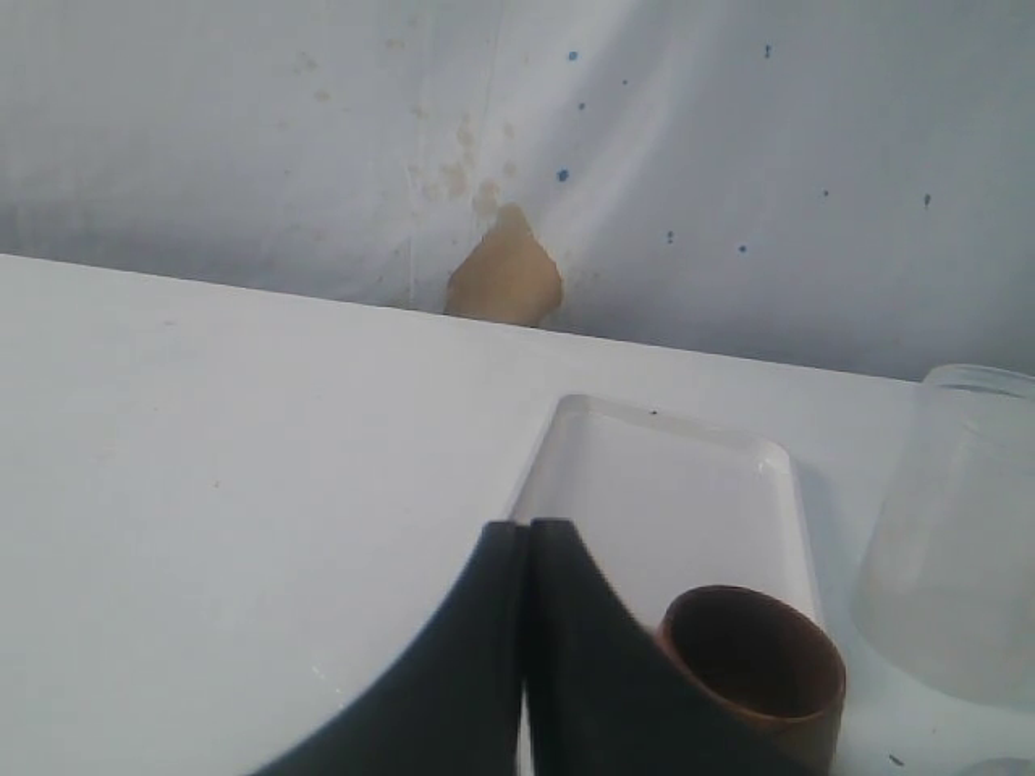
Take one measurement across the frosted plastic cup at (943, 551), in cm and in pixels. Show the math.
Physical span ~ 16.3 cm
Endpoints: (943, 367), (943, 691)
Span in the image = 691 - 367 = 324 px
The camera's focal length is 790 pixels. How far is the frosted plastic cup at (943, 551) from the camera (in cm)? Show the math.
Depth = focal length * physical span / span in the image = 790 * 16.3 / 324 = 39.7 cm
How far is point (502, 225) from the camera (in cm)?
76.1
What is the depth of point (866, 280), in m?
0.766
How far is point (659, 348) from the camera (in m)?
0.755
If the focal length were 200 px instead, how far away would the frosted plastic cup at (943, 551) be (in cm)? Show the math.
Depth = focal length * physical span / span in the image = 200 * 16.3 / 324 = 10.1 cm
